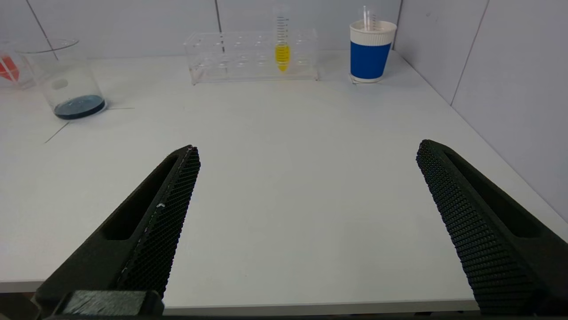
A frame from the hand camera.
Question: How far away does point (313,296) sit from the point where this was shot? Report lengths in centimetres.
Answer: 22.1 cm.

Question: how far is it point (313,296) to point (313,150)
Report lengths in centimetres.
Answer: 18.9 cm.

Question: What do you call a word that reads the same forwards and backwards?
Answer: A word that reads the same in both directions is called a palindrome.

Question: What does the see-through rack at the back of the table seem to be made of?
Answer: Clear plastic

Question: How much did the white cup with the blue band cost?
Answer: The photo gives no way to tell what the cup cost.

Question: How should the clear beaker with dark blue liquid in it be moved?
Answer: Keep it upright and move it slowly so the liquid doesn't spill.

